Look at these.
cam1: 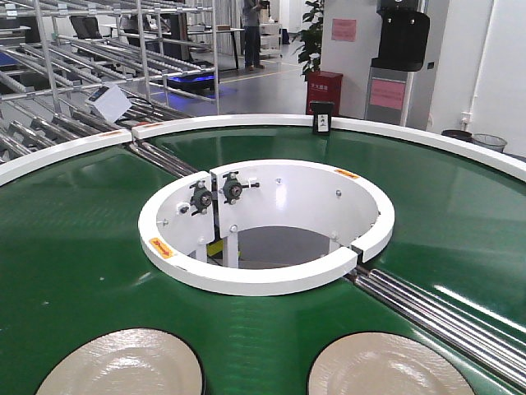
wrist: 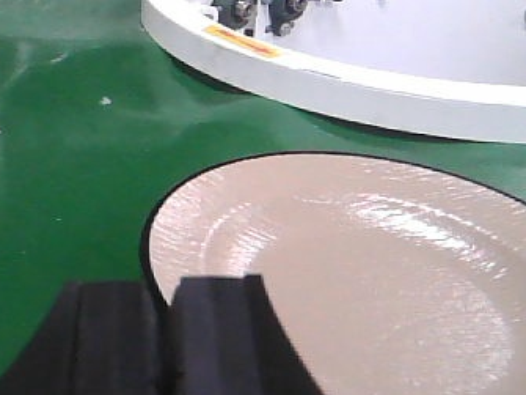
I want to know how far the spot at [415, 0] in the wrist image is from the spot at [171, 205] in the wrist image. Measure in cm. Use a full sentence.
A string stretched from the spot at [415, 0] in the wrist image to the spot at [171, 205] in the wrist image would measure 83.4 cm.
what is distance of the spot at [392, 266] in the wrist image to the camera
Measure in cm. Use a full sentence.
From where the picture was taken, the spot at [392, 266] in the wrist image is about 39.5 cm away.
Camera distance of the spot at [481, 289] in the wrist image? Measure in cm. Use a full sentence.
Seen from the camera, the spot at [481, 289] in the wrist image lies at a depth of 38.3 cm.
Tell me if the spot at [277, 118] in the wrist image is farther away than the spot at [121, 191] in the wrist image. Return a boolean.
True
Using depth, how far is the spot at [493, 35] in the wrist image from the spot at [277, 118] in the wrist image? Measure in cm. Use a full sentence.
The segment joining the spot at [493, 35] in the wrist image and the spot at [277, 118] in the wrist image has a length of 60.7 cm.
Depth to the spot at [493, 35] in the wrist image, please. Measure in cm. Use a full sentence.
The distance between the camera and the spot at [493, 35] in the wrist image comes out to 109.5 cm.
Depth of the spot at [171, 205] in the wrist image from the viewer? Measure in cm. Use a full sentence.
The range from the camera to the spot at [171, 205] in the wrist image is 37.1 cm.
